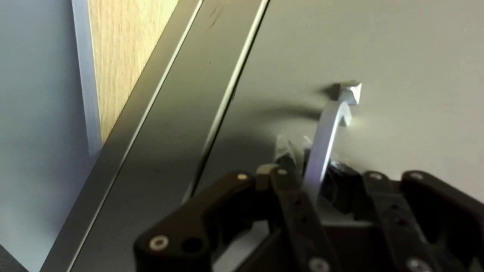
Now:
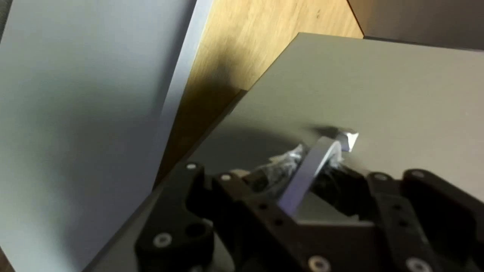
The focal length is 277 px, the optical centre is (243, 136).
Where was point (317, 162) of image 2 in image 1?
moved
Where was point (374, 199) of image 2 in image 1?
on the gripper
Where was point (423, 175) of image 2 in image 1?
on the gripper
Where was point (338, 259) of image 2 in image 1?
on the gripper
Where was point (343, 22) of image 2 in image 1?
out of view
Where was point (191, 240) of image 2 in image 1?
on the gripper
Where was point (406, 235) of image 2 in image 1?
on the gripper
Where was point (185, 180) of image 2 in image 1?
on the gripper
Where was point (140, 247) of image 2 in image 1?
on the gripper
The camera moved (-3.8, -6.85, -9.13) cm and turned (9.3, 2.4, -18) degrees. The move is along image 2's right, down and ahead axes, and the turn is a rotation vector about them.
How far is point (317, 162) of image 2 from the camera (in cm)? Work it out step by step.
Same point in image 1: it moved, so can't triangulate
Depth ~ 13.8 cm
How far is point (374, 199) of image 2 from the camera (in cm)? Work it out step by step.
Same point in image 1: it moves with the camera, so can't triangulate
Depth ~ 9.9 cm
